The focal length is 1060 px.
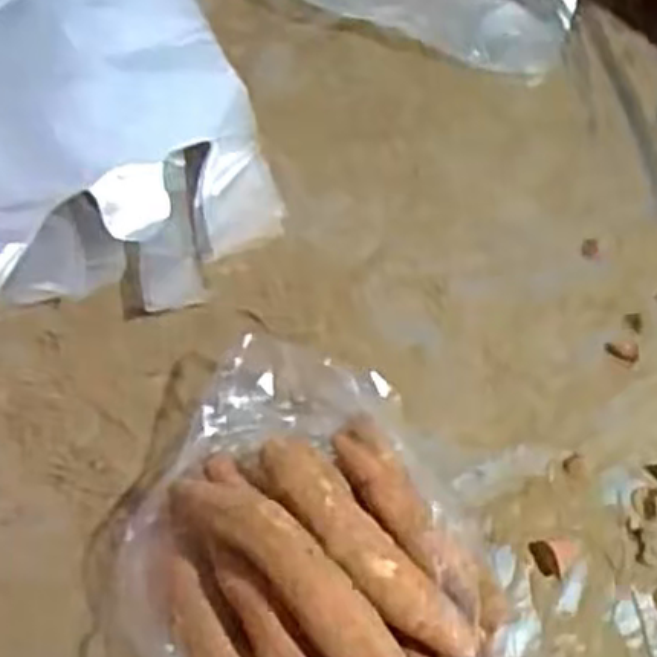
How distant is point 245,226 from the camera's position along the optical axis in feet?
2.314

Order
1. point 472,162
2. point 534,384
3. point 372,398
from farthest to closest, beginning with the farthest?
point 472,162 → point 534,384 → point 372,398

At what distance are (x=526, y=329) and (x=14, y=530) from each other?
13.64 inches

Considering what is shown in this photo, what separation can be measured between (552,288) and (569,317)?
2.4 cm

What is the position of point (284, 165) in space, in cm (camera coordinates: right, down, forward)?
(-3.0, -11.1, 72.8)

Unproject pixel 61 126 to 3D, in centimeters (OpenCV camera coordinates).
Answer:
(-17.3, -13.2, 68.5)

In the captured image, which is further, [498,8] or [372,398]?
[498,8]

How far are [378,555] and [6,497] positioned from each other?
218mm

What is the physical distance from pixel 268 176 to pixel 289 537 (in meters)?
0.286

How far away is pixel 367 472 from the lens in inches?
23.33

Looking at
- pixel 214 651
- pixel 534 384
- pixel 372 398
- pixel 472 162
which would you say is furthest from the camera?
pixel 472 162

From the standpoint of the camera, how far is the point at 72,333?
661 millimetres

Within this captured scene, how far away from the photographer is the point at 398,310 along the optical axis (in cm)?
70.6

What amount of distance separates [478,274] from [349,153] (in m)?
0.132

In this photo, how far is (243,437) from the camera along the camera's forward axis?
2.075 ft

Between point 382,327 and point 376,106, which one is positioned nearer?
point 382,327

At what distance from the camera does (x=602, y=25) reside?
2.704 ft

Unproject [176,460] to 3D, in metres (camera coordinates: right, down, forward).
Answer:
(-0.091, 0.079, 0.627)

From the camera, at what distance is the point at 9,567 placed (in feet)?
1.915

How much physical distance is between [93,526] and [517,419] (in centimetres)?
26.8

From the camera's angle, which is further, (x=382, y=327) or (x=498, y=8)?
(x=498, y=8)

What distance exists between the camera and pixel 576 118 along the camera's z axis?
78.5cm

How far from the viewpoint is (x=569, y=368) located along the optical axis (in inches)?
27.18
